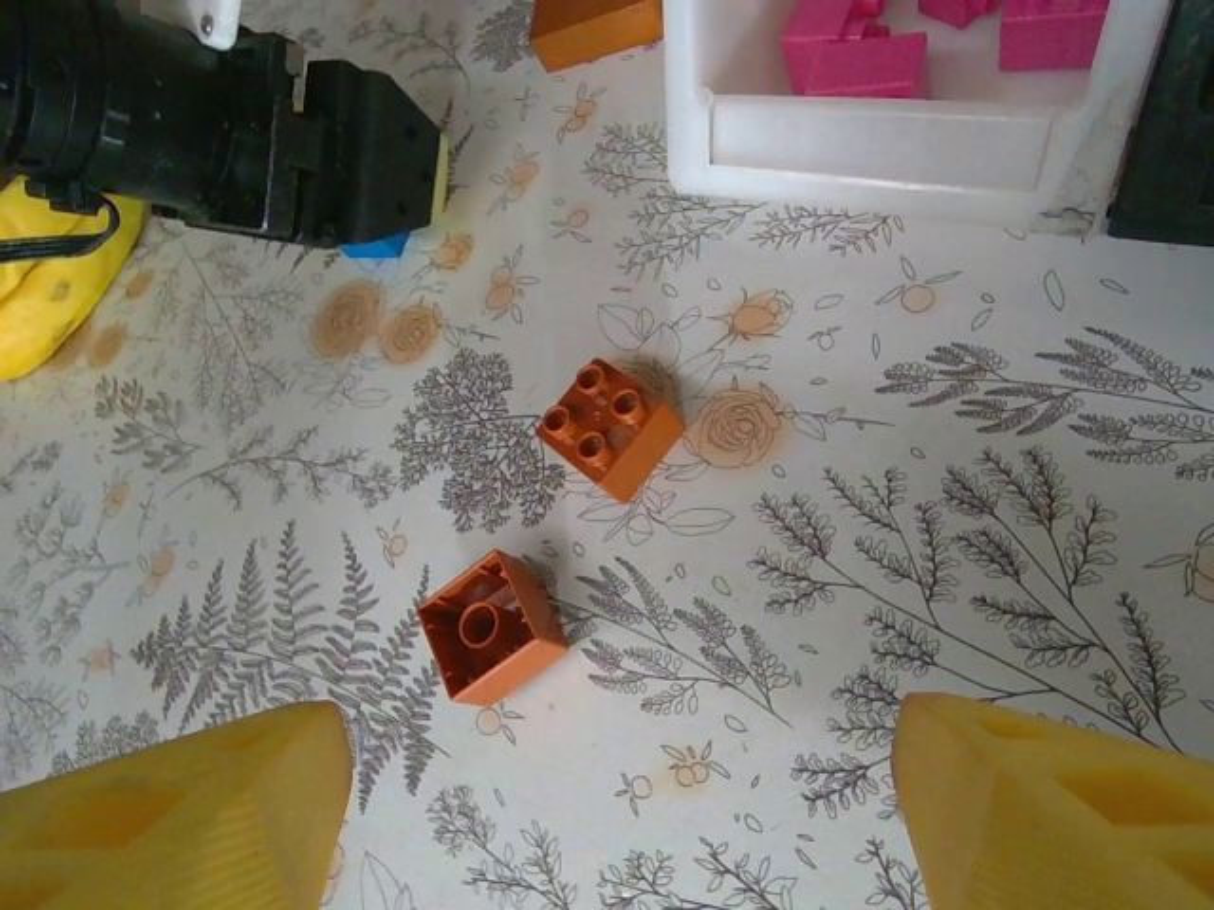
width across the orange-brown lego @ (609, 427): 3.6 cm.
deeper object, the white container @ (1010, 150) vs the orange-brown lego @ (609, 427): The orange-brown lego.
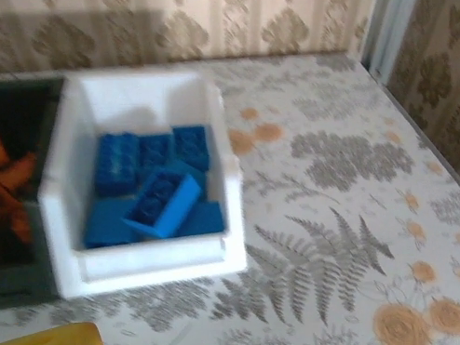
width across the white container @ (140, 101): 12.5 cm.
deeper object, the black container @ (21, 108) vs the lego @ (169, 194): The black container.
